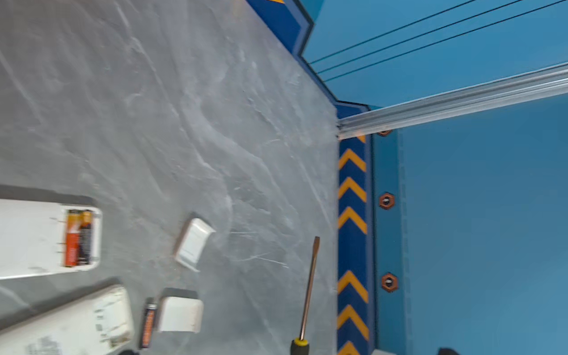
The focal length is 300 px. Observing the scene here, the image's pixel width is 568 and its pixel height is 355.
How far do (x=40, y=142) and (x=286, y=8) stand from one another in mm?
443

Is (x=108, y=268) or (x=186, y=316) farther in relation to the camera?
(x=186, y=316)

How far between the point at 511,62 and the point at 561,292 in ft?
1.46

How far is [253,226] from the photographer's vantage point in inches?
18.97

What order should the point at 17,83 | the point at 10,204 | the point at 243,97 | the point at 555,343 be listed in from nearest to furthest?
1. the point at 10,204
2. the point at 17,83
3. the point at 243,97
4. the point at 555,343

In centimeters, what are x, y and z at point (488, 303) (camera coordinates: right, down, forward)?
(43.4, 25.1, 61.6)

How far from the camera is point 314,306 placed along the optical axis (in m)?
0.62

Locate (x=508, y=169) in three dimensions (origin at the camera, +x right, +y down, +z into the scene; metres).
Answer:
(0.504, -0.016, 0.667)

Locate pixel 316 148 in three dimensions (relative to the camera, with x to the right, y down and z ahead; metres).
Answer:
(0.077, -0.061, 0.710)

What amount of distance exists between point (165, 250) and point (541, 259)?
27.84 inches

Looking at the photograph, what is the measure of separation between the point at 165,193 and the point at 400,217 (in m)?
0.61

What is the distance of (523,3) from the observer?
51.9 centimetres

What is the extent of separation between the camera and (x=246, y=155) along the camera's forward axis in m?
0.49

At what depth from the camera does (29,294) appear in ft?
0.79

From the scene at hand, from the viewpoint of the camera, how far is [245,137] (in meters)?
0.49

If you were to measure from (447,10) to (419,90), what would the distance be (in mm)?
228

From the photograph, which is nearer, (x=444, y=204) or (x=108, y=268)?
(x=108, y=268)

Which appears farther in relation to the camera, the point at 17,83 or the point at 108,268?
the point at 108,268

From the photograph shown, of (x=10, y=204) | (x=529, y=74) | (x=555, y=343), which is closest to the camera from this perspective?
(x=10, y=204)

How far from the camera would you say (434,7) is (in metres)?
0.54

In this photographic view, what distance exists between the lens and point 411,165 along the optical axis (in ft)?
2.59

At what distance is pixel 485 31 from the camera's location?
0.58 metres

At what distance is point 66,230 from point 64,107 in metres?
0.10
